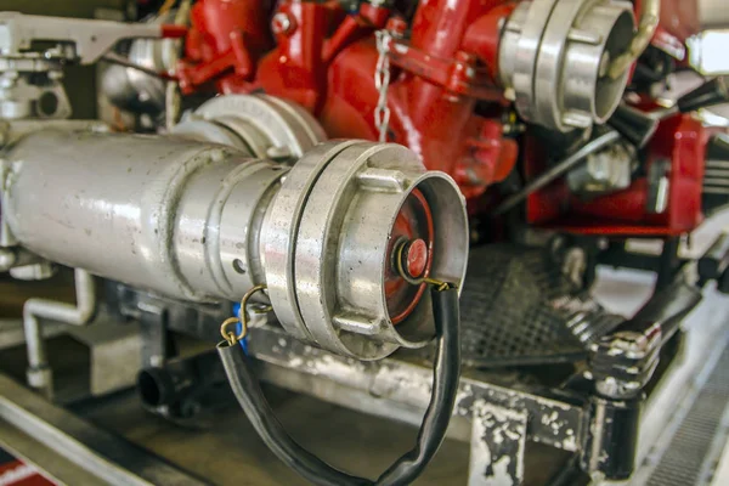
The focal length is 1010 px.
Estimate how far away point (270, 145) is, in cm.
93.6
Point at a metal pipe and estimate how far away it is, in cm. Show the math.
Position in the image: (57, 315)
Opposite edges: (28, 383), (85, 271)
Size in the image = √((85 - 28)² + (383 - 271)²) = 126 px
Physical size ≈ 13.0 cm
Depth = focal length · physical size / size in the image = 1010 · 13.0 / 126 = 104.2 cm
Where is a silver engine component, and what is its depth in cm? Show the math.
Position in the image: (254, 126)
Opposite edges: (175, 125), (326, 135)
Size in the image = √((326 - 175)² + (135 - 125)²) = 151 px
Physical size ≈ 14.0 cm
Depth = focal length · physical size / size in the image = 1010 · 14.0 / 151 = 93.6 cm
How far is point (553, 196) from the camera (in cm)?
128.6
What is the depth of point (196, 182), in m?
0.791
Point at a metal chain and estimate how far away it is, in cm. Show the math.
Position in the image: (382, 83)
Opposite edges: (382, 141), (383, 29)
Size in the image = √((383 - 382)² + (141 - 29)²) = 112 px
Physical size ≈ 10.6 cm
Depth = focal length · physical size / size in the image = 1010 · 10.6 / 112 = 95.6 cm
